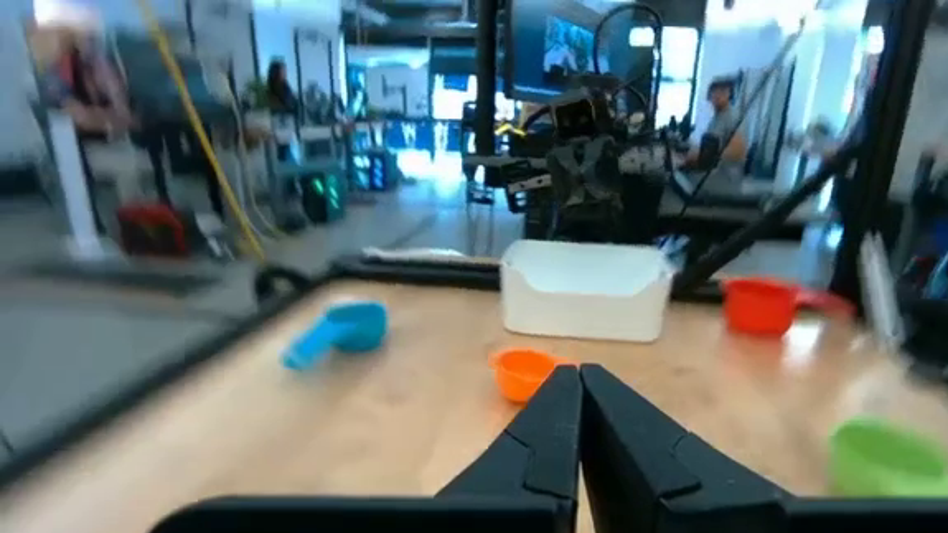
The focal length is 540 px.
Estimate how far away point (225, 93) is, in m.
4.21
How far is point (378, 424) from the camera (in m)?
0.44
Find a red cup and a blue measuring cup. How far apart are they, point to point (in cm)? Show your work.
Red cup: at (764, 299), depth ≈ 62.1 cm
Blue measuring cup: at (350, 329), depth ≈ 54.0 cm
Gap across the image ≈ 45.5 cm
Depth gap = 62.1 − 54.0 = 8.1 cm
Distance = √(gap across the image² + depth gap²) = √(45.5² + 8.1²) = 46.2 cm
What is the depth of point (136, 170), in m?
3.83
